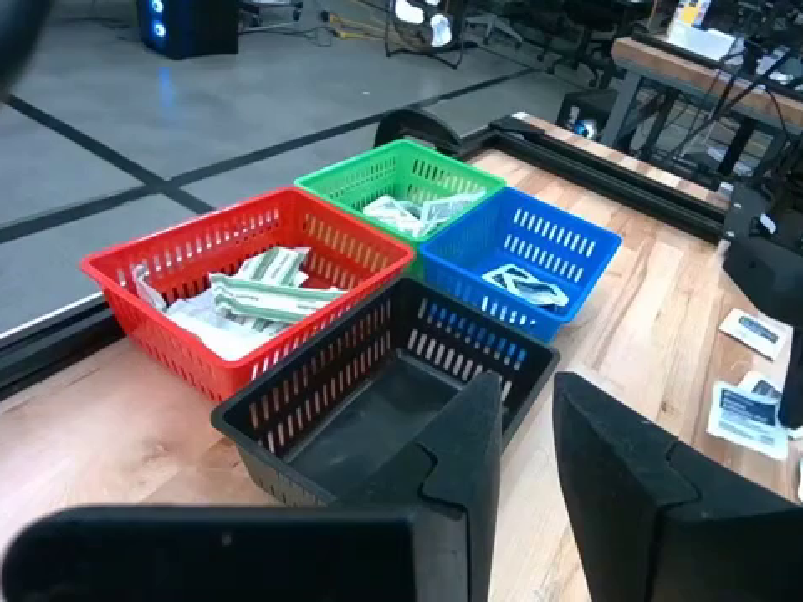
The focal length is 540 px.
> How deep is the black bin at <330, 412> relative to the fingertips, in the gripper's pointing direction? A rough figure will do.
about 17 cm
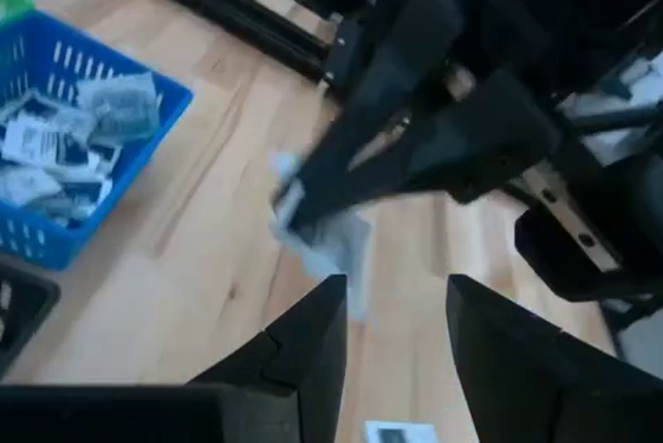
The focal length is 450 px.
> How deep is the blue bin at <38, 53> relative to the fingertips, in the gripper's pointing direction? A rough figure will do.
about 22 cm
